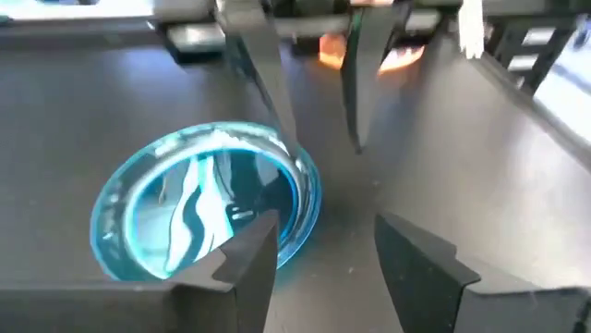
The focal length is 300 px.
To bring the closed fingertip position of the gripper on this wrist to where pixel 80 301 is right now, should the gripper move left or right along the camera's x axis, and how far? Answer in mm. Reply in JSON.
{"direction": "left", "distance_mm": 36}

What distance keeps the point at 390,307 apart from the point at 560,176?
0.192 meters

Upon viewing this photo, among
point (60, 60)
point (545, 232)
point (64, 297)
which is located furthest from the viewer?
point (60, 60)

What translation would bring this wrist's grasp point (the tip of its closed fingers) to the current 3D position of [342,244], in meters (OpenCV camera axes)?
(0.020, 0.032, 0.092)

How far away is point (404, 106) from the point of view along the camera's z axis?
1.039 feet

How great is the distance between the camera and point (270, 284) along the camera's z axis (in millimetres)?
88

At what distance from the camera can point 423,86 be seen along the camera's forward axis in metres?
0.346

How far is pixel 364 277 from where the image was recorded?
185 millimetres

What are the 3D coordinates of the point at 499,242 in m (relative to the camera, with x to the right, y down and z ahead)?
(0.136, 0.050, 0.201)

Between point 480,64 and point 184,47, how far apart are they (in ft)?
1.227

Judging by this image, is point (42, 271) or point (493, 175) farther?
point (493, 175)

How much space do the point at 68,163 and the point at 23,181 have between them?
0.034m

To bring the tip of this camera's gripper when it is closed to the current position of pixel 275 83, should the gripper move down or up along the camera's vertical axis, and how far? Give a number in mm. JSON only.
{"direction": "up", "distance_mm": 68}

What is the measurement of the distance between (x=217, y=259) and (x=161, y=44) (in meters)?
0.458

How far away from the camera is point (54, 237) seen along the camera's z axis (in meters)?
0.208

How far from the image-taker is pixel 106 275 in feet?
0.616

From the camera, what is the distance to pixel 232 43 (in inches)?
7.13

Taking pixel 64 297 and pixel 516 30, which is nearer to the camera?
pixel 64 297

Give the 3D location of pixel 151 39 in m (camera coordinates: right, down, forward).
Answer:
(-0.220, -0.196, 0.446)

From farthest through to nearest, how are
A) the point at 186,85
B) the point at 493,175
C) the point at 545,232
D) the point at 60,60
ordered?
1. the point at 60,60
2. the point at 186,85
3. the point at 493,175
4. the point at 545,232

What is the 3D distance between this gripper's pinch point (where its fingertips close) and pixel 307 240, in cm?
9.9

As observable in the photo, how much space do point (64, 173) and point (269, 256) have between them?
0.254 metres

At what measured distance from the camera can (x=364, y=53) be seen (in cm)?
17.8

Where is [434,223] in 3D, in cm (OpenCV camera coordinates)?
(9.7, 3.8, 21.2)

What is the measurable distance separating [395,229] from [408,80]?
31.5 cm

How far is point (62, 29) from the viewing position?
45.6cm

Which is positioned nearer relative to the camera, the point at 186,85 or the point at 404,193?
the point at 404,193
